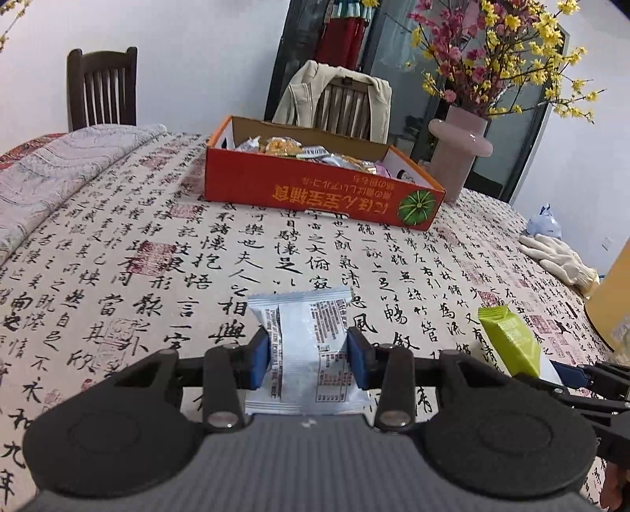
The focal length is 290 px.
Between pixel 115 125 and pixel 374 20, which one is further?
pixel 374 20

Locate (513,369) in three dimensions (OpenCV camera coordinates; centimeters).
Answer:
(15.7, 8.4, 17.9)

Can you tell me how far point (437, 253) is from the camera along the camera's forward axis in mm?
362

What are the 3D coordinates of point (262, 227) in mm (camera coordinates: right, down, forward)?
(-52, -37, 316)

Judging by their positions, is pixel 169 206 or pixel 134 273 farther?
pixel 169 206

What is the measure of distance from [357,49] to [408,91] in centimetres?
110.7

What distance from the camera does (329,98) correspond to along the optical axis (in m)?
1.120

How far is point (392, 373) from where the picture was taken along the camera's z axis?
8.2 cm

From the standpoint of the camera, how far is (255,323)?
210 millimetres

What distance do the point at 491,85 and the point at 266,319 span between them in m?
0.616

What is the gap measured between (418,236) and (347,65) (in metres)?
1.169

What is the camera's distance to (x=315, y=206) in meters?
0.360

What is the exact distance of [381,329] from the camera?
0.233 m

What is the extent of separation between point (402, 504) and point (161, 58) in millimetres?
1827

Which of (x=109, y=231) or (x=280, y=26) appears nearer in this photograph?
(x=109, y=231)

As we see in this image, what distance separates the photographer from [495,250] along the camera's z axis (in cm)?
43.0

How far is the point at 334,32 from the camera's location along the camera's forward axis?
1054 millimetres

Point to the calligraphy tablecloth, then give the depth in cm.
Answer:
[158, 252], 24.4 cm

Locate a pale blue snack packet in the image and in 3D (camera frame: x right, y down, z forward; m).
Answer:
(305,343), at (-0.002, 0.038, 0.134)
